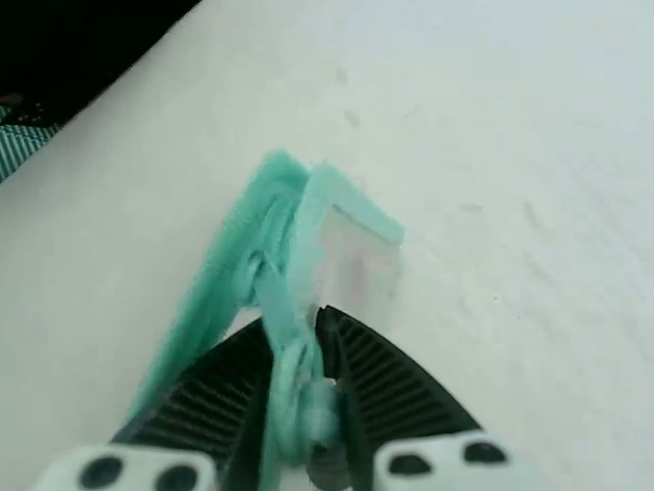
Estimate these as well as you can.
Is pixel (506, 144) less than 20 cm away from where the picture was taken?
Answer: Nope.
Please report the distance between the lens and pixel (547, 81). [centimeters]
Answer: 25.2 cm.
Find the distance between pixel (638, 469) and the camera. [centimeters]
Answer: 24.2 cm.
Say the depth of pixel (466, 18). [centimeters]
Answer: 26.4 cm.
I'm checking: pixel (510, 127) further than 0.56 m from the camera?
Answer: Nope.
